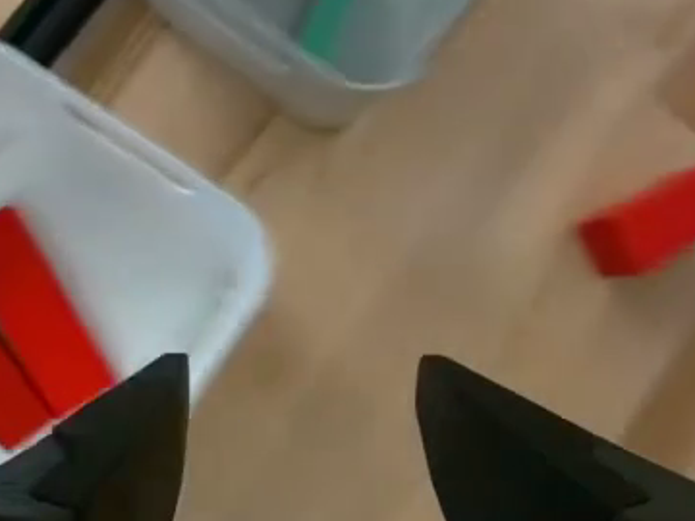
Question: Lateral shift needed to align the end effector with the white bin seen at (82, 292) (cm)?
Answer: left by 8.9 cm

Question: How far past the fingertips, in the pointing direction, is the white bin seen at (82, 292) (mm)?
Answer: 164 mm

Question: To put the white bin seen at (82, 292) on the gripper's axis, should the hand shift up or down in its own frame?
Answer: down

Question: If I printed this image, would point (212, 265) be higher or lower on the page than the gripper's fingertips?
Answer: higher

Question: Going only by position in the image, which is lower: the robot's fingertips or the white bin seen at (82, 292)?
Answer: the robot's fingertips

